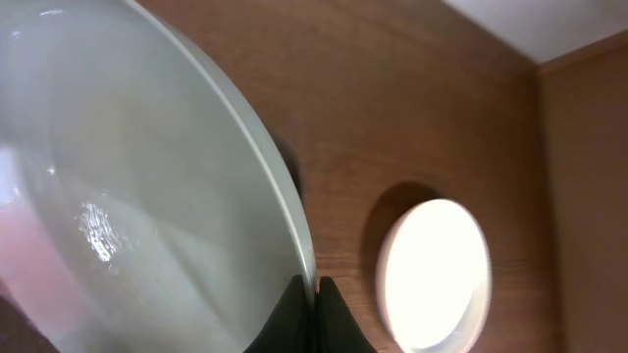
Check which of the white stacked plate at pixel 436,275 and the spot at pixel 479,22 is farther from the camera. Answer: The spot at pixel 479,22 is further away.
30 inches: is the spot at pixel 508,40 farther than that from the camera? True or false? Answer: false
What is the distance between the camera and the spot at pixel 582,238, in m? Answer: Looks like 0.56 meters.
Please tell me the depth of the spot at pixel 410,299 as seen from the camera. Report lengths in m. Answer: Looks like 0.36 meters.
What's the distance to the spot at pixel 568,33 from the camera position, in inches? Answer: 23 inches from the camera.
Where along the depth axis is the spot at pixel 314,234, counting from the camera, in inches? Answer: 12 inches from the camera.
